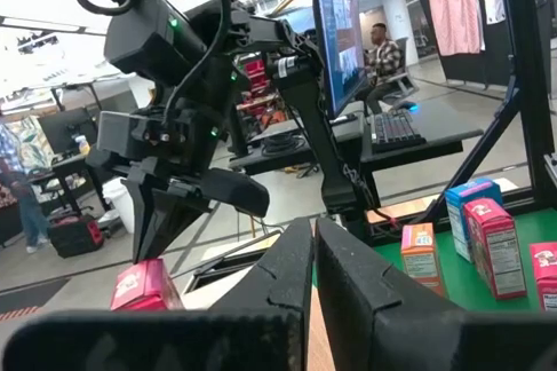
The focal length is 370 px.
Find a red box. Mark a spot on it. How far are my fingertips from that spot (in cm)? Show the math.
Where the fingertips would meet: pixel (313, 233), depth ~ 11.0 cm
Red box: pixel (495, 250), depth ~ 49.6 cm
Forward = object depth - fingertip depth = 49.6 - 11.0 = 38.6 cm
Right of the fingertips ~ 28.2 cm
Down from the fingertips ~ 9.1 cm
Distance = sqrt(forward**2 + right**2 + down**2) = sqrt(38.6**2 + 28.2**2 + 9.1**2) = 48.7 cm
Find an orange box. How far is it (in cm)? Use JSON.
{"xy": [421, 267], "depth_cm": 48.5}
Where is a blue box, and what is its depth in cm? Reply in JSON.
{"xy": [479, 188], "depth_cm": 57.2}
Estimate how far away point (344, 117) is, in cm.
150.0
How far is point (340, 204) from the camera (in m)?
0.722
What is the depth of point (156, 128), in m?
0.306
